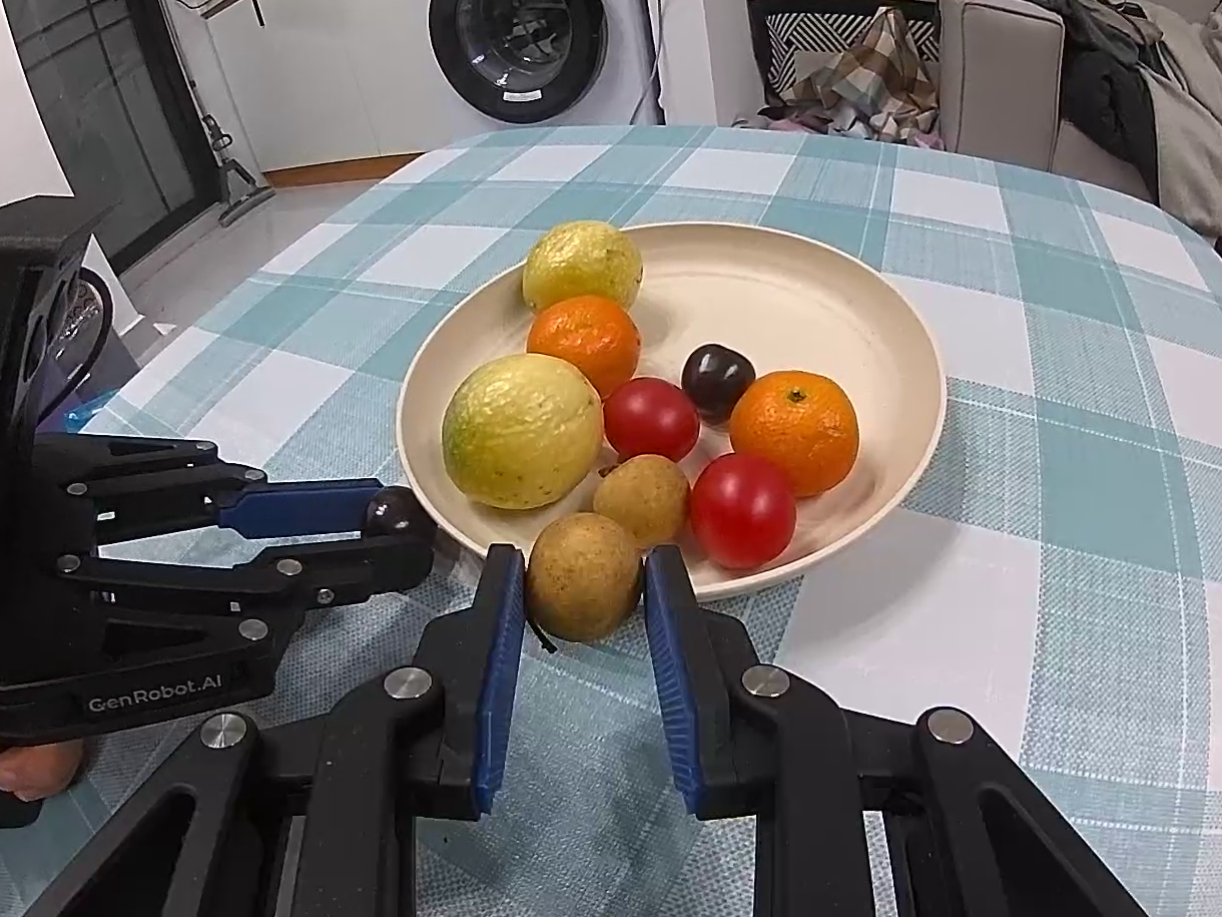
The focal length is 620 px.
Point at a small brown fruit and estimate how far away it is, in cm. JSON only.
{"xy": [582, 574], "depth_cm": 11.5}
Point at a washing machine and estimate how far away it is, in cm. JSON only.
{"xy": [534, 22], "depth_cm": 146.6}
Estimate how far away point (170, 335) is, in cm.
148.6
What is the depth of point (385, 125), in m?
1.786
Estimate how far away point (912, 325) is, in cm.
20.8
